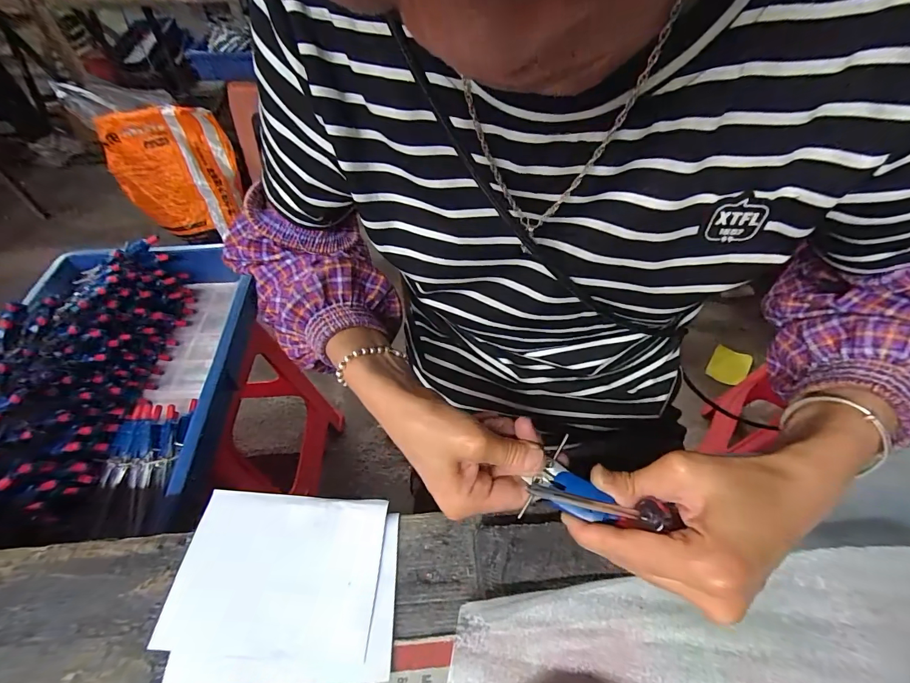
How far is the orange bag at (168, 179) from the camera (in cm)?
125.0
